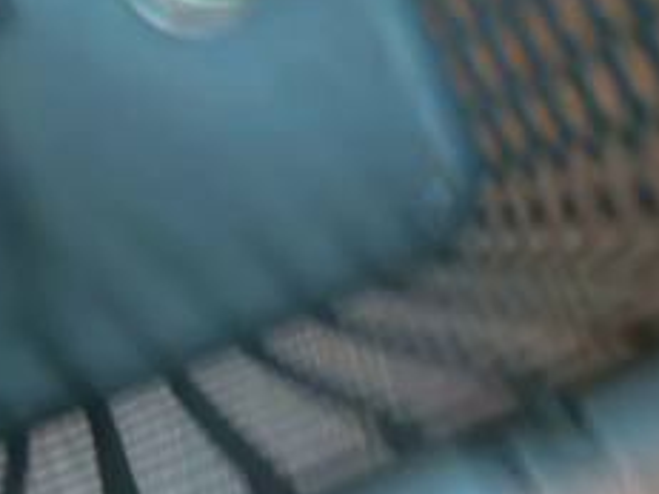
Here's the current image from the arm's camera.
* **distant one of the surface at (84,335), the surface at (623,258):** the surface at (84,335)
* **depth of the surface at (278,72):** 0.455 meters
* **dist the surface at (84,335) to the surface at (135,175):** 0.078 meters
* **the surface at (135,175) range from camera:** 0.434 meters
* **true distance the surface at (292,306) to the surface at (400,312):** 0.075 meters
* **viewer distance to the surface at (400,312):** 0.389 meters
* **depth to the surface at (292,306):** 0.447 meters
